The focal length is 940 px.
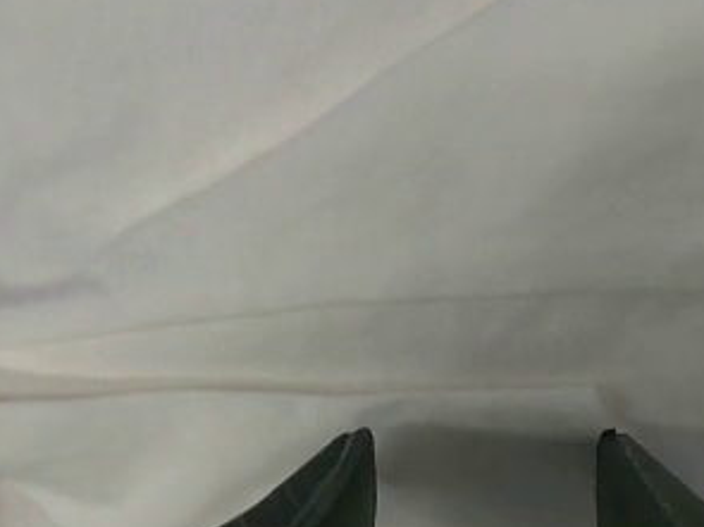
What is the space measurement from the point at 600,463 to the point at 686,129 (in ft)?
0.18

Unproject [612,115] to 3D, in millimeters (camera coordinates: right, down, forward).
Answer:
(41, -23, 145)

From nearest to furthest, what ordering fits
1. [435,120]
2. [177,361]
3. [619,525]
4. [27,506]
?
[619,525] → [435,120] → [177,361] → [27,506]

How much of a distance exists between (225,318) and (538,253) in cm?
5.7

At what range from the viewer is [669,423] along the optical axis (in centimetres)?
14.8

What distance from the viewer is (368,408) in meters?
0.17

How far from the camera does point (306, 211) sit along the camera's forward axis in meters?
0.17

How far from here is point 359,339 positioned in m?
0.17

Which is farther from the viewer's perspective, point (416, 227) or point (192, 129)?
point (192, 129)

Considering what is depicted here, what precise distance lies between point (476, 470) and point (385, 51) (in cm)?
7.5

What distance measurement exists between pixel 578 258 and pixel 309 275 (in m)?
0.05

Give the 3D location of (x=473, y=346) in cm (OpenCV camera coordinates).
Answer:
(2.1, 1.4, 16.1)

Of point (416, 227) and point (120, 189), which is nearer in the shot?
point (416, 227)

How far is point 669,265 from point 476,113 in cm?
4.0

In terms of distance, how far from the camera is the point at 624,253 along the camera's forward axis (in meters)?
0.15

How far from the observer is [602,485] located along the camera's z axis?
137 mm

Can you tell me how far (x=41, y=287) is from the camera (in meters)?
0.19

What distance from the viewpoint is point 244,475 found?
179 millimetres

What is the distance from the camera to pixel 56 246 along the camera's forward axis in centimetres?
19.9

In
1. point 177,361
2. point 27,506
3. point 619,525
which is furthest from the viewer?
point 27,506

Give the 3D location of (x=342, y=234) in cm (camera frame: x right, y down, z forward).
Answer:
(-0.1, -0.5, 16.1)

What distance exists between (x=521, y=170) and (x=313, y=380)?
54mm

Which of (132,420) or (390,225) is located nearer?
(390,225)
